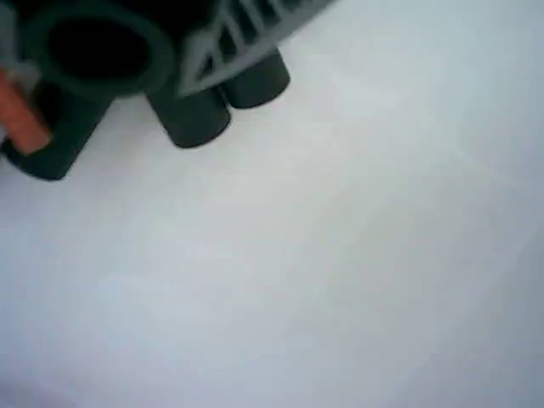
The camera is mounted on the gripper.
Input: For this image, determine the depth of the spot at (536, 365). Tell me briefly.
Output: The camera sees the spot at (536, 365) at a depth of 182 millimetres.
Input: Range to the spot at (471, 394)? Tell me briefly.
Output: In this image, the depth of the spot at (471, 394) is roughly 180 millimetres.
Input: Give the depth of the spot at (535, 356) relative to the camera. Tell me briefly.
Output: The spot at (535, 356) has a depth from the camera of 184 millimetres.
